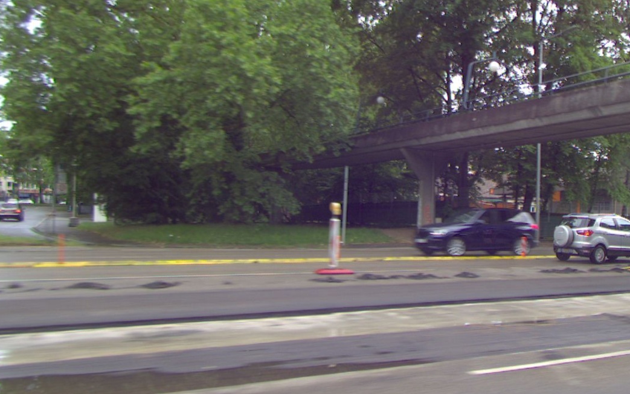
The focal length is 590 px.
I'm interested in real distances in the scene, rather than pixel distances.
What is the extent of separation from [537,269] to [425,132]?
14414mm

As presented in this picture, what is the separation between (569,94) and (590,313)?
43.3 feet

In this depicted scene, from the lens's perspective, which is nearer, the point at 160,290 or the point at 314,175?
the point at 160,290

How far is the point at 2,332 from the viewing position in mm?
7595

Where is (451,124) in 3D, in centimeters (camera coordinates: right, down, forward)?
(620, -315, 2648)

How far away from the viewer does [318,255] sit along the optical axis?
57.4ft

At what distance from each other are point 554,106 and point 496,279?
412 inches

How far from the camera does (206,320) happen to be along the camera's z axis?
835 cm

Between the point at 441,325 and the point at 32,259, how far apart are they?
35.2ft

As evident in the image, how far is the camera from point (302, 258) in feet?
55.4

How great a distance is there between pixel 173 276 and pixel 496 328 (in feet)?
23.6

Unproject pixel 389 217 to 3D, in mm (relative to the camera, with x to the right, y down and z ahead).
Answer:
(4946, 1309, 38744)

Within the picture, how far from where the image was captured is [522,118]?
22329 mm

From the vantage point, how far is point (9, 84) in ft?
103

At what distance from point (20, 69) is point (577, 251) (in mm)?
24785

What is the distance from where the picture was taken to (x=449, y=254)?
19.0 m

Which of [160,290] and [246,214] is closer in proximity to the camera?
[160,290]

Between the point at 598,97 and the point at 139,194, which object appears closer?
the point at 598,97

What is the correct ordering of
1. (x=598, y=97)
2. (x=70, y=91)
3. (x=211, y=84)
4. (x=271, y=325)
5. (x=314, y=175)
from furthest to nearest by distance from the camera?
(x=314, y=175)
(x=70, y=91)
(x=211, y=84)
(x=598, y=97)
(x=271, y=325)

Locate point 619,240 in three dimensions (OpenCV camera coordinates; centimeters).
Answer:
(1018, 140, 1868)

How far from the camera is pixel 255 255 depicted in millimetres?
16688

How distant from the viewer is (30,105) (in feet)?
106

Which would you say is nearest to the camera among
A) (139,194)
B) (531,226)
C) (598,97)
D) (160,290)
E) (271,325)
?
(271,325)
